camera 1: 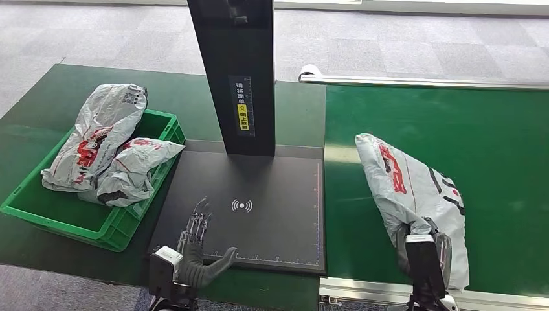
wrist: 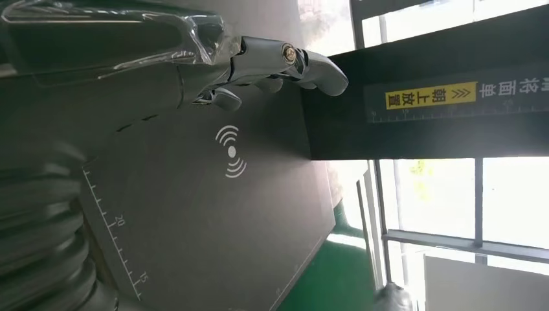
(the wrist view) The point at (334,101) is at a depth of 40.0 cm.
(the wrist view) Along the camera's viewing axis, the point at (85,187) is 17.9 cm out.
